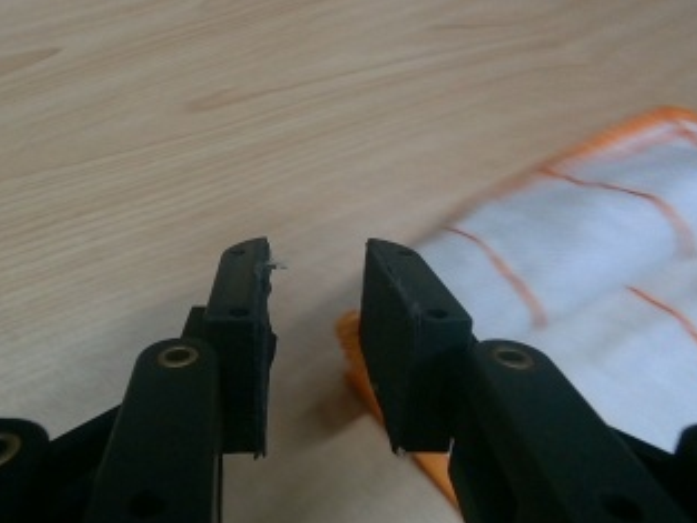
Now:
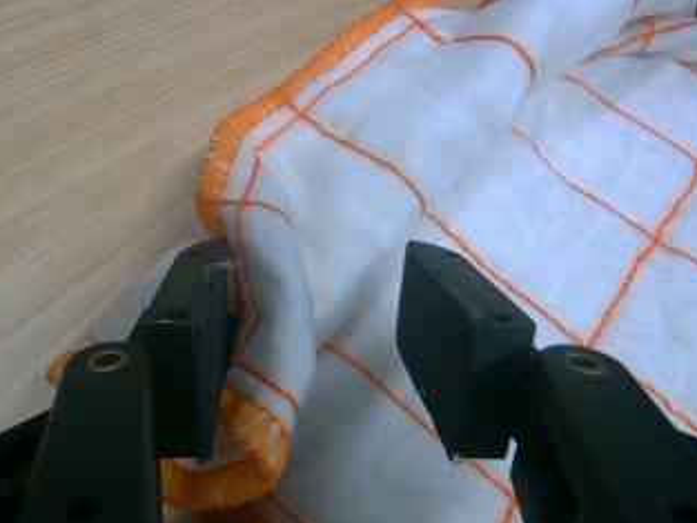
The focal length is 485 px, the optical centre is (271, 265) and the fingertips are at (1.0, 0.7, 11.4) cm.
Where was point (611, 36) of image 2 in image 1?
out of view
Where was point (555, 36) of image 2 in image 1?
out of view
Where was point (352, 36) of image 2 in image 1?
[614, 132]
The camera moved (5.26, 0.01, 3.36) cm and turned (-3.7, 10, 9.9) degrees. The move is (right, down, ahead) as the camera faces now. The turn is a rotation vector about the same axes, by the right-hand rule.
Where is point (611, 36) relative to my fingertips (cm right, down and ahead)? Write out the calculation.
In image 1: out of view, so can't triangulate
Depth by eye ≈ 16.7 cm
Right of the camera = (x − centre x) × depth / focal length = (611 − 271) × 16.7 / 485 = 11.7 cm
Down from the camera = (y − centre y) × depth / focal length = (36 − 265) × 16.7 / 485 = -7.9 cm
Offset = (right, down, depth) − fingertips = (11.7, -7.9, 16.7) − (1.0, 0.7, 11.4) = (10.7, -8.6, 5.3) cm
Is that point where the fingertips would close? no
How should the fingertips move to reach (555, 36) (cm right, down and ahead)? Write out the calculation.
In image 1: out of view, so can't triangulate
Depth by eye ≈ 15.1 cm
Right of the camera = (x − centre x) × depth / focal length = (555 − 271) × 15.1 / 485 = 8.8 cm
Down from the camera = (y − centre y) × depth / focal length = (36 − 265) × 15.1 / 485 = -7.1 cm
Offset = (right, down, depth) − fingertips = (8.8, -7.1, 15.1) − (1.0, 0.7, 11.4) = (7.8, -7.8, 3.7) cm
Is that point where the fingertips would close? no
